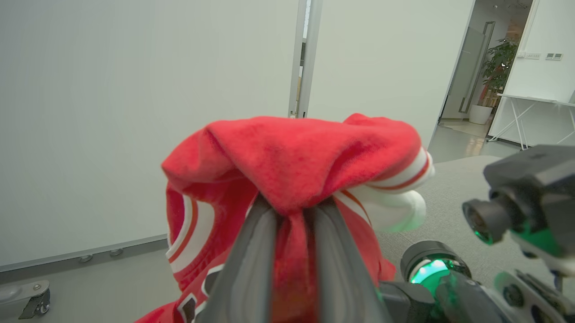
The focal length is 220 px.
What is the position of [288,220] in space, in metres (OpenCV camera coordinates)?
(0.000, 0.022, 0.073)

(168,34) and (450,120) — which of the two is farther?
(450,120)

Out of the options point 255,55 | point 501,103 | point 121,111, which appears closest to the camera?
point 121,111

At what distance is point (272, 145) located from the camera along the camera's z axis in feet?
0.23

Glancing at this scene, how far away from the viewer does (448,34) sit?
1.10 m

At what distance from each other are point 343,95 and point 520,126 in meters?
3.86

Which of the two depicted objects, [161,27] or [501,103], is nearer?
[161,27]

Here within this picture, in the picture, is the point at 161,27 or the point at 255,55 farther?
the point at 255,55

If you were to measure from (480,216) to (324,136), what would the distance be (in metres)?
0.07

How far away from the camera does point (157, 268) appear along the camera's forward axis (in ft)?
2.28

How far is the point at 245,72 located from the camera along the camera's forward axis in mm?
685

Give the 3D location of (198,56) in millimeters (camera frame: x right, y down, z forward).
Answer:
(-251, -271, 604)

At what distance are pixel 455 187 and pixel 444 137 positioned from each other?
3583 mm

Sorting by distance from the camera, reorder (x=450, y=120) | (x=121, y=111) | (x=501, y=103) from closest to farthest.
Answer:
(x=121, y=111)
(x=501, y=103)
(x=450, y=120)

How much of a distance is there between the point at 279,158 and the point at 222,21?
67.4 centimetres

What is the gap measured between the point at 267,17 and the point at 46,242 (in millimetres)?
902

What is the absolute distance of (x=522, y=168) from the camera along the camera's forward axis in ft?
0.26

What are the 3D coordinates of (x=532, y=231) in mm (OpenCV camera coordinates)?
(88, 28, 75)

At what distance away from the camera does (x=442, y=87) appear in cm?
122.5

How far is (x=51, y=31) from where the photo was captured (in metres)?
0.44

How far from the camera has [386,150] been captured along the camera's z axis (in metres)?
0.07

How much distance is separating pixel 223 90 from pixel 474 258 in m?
0.72

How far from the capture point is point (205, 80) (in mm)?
635
